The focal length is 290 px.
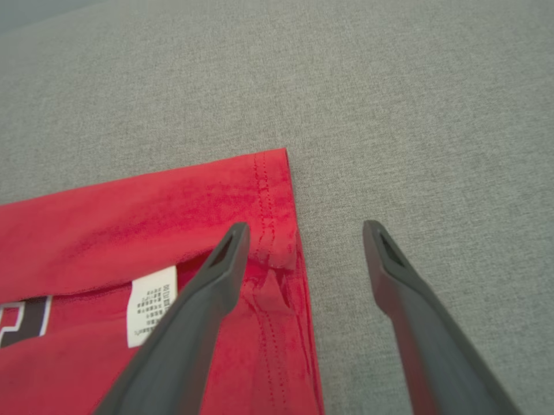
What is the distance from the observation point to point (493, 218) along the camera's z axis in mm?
142

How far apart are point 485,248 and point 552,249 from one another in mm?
34

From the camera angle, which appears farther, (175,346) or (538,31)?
(538,31)

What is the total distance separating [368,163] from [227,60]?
13.8 centimetres

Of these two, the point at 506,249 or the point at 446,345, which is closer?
the point at 446,345

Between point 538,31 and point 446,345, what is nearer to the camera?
point 446,345

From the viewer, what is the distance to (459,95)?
17.4 cm

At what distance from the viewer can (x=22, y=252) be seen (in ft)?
0.518

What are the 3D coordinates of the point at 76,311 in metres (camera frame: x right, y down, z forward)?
(-0.106, 0.055, 0.154)

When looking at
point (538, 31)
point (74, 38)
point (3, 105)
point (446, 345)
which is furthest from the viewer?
point (74, 38)

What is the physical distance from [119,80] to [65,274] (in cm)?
15.8

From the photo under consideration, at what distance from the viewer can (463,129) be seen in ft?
0.536

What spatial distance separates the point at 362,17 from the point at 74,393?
0.305m

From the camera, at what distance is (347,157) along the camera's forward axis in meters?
0.168

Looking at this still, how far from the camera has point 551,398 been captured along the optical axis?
114mm

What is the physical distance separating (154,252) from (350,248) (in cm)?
9.9

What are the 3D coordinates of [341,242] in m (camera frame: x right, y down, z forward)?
(0.035, 0.019, 0.150)

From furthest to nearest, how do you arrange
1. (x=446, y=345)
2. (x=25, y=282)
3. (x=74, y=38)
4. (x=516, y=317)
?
(x=74, y=38) → (x=25, y=282) → (x=516, y=317) → (x=446, y=345)

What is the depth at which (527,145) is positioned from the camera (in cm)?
15.3

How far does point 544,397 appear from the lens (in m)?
0.115

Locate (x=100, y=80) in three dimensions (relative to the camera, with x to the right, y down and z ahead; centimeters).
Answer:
(-14.2, -10.3, 23.5)

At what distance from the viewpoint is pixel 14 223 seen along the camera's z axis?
0.163 m
